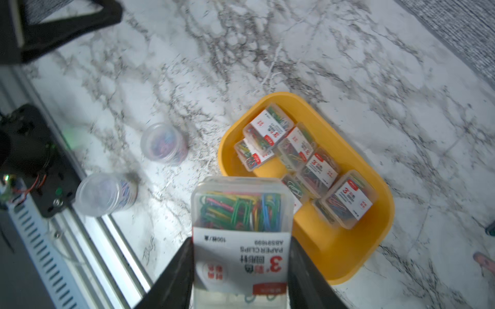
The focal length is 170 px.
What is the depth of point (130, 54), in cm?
36.1
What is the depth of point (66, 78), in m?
0.348
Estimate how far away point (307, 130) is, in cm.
29.1
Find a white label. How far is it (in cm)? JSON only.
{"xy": [241, 261], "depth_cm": 8.2}
